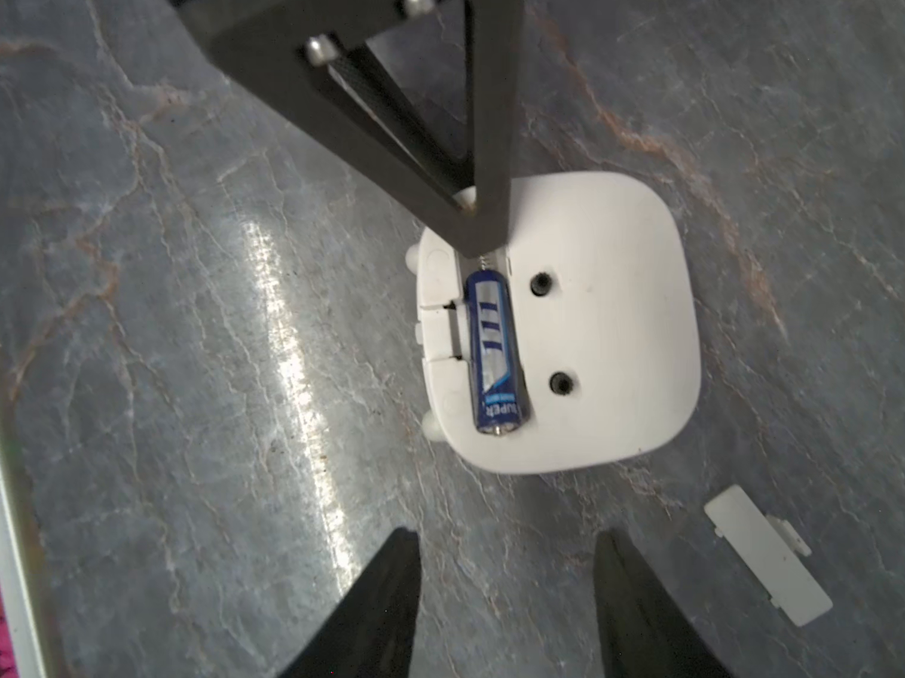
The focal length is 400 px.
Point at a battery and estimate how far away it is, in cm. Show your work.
Pixel: (496, 349)
Edge pixels: (471, 353), (515, 350)
Span in the image = √((515 - 471)² + (353 - 350)²) = 44 px
True span ≈ 1.3 cm
Distance = focal length · true span / span in the image = 400 · 1.3 / 44 = 11.8 cm
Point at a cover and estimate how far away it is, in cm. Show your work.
Pixel: (766, 554)
Edge pixels: (723, 491), (822, 615)
Span in the image = √((822 - 723)² + (615 - 491)²) = 159 px
True span ≈ 6.1 cm
Distance = focal length · true span / span in the image = 400 · 6.1 / 159 = 15.3 cm
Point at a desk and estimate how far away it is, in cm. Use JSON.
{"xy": [175, 287], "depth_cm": 15.9}
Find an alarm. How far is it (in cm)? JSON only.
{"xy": [598, 324], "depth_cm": 12.6}
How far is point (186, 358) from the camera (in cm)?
15.7
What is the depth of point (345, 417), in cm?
15.8
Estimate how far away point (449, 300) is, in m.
0.126
